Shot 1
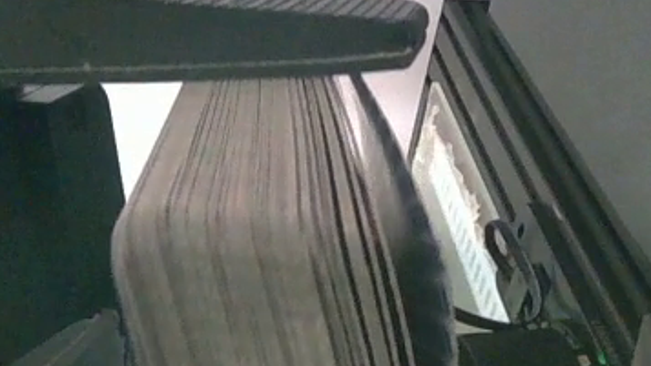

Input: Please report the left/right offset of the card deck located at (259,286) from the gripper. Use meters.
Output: Left 0.010 m
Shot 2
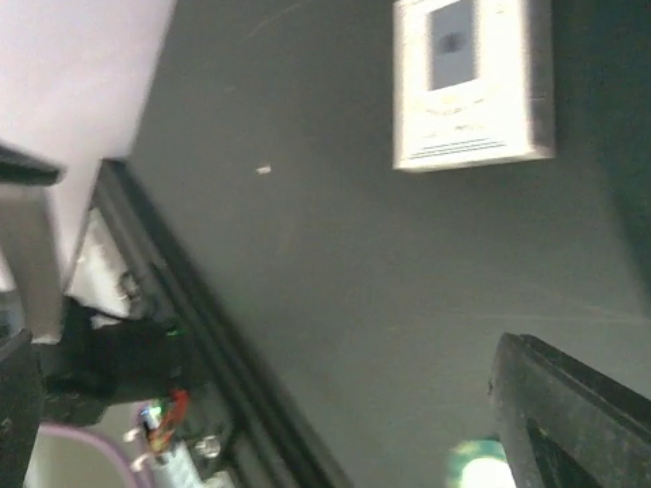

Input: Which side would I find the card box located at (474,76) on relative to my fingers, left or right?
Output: Right
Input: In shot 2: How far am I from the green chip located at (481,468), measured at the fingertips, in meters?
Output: 0.152 m
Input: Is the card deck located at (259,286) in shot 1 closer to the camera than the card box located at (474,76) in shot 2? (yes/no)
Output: Yes
